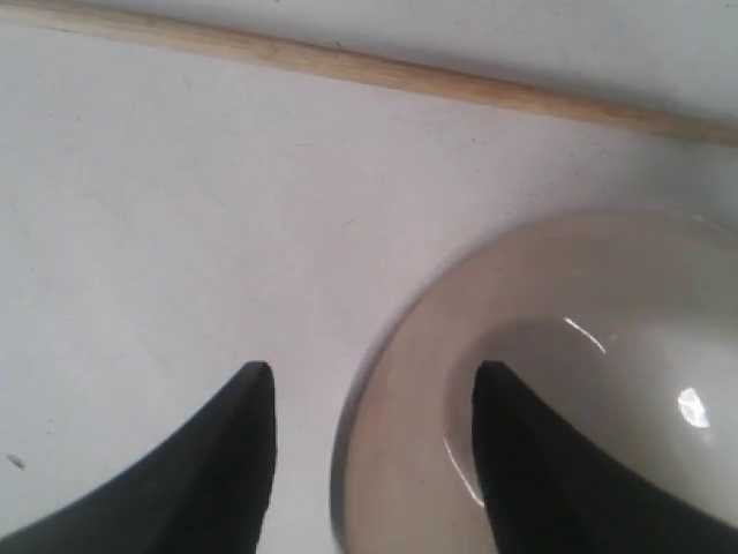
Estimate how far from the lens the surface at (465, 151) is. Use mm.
Roughly 163 millimetres from the viewpoint.
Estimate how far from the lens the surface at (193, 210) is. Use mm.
Roughly 154 millimetres from the viewpoint.
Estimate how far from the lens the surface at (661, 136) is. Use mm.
Roughly 168 millimetres from the viewpoint.
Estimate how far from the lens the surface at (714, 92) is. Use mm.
Roughly 170 millimetres from the viewpoint.
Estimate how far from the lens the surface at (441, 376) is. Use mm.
Roughly 157 millimetres from the viewpoint.
